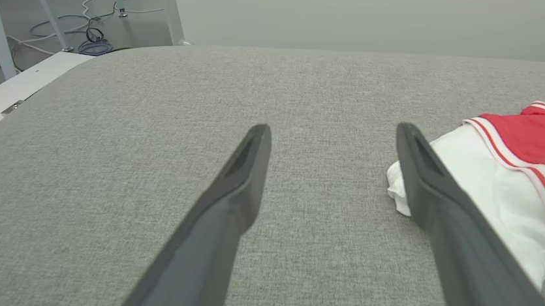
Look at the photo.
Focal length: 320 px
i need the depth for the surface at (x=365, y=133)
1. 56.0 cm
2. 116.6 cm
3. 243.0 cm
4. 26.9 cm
4. 26.9 cm
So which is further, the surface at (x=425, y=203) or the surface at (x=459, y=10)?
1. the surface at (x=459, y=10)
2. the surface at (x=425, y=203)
1. the surface at (x=459, y=10)
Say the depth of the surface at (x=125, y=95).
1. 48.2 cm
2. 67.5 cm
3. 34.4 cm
3. 34.4 cm
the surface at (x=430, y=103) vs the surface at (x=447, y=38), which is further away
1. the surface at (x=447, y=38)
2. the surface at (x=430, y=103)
1. the surface at (x=447, y=38)
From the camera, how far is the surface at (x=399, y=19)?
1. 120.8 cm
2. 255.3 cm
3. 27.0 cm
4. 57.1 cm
4. 57.1 cm
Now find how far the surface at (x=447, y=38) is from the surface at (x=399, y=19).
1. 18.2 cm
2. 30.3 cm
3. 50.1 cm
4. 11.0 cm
4. 11.0 cm
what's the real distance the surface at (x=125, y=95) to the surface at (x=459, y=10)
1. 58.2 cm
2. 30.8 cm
1. 58.2 cm
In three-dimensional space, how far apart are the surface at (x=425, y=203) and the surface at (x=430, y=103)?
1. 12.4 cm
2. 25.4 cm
2. 25.4 cm
